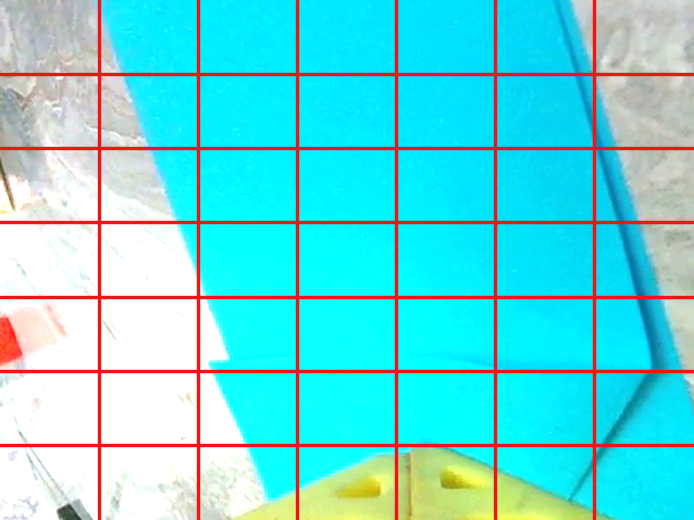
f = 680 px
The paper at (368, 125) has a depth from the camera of 0.080 metres.
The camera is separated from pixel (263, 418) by 0.140 metres.
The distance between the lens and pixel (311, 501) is 0.078 metres.
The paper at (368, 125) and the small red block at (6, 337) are 0.447 metres apart.
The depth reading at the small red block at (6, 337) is 0.461 metres.
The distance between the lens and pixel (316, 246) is 0.099 metres.
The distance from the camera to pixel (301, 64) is 0.087 metres.
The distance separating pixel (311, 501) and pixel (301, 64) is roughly 0.053 metres.
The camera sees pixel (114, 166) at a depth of 0.167 metres.
